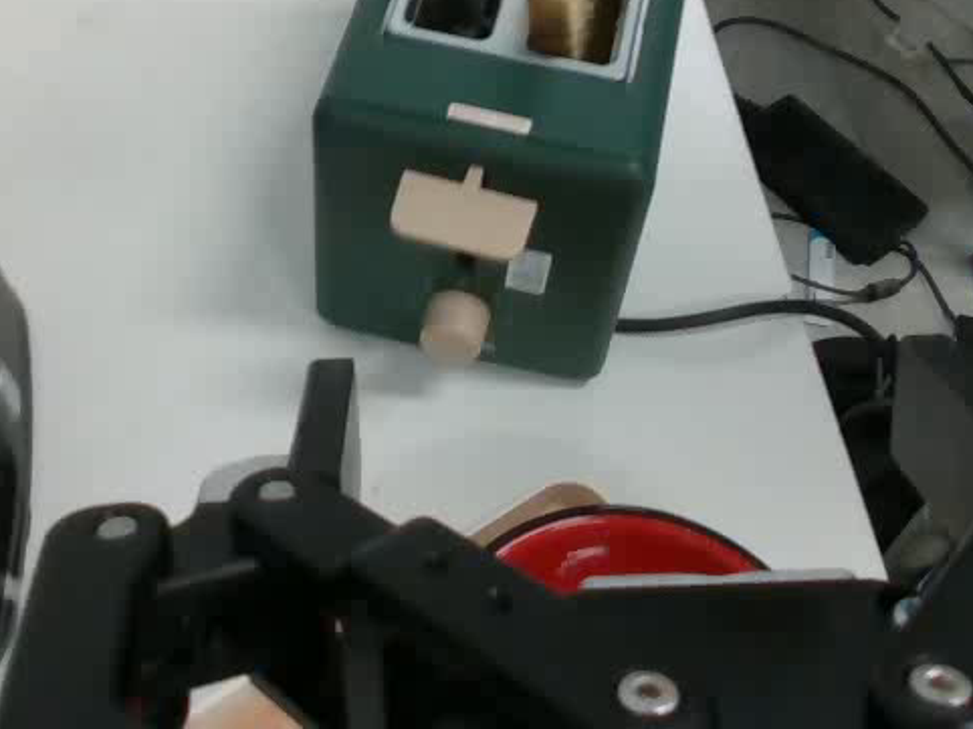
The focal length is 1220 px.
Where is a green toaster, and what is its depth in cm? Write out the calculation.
Location: (485, 164)
Opposite edges: (341, 43), (667, 102)
Size in pixels = √((667 − 341)² + (102 − 43)²) = 331 px
Real size ≈ 12.2 cm
Depth = focal length × real size / size in pixels = 1220 × 12.2 / 331 = 45.0 cm
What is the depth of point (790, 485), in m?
0.534
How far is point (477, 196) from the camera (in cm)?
43.6
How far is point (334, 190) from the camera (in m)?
0.474
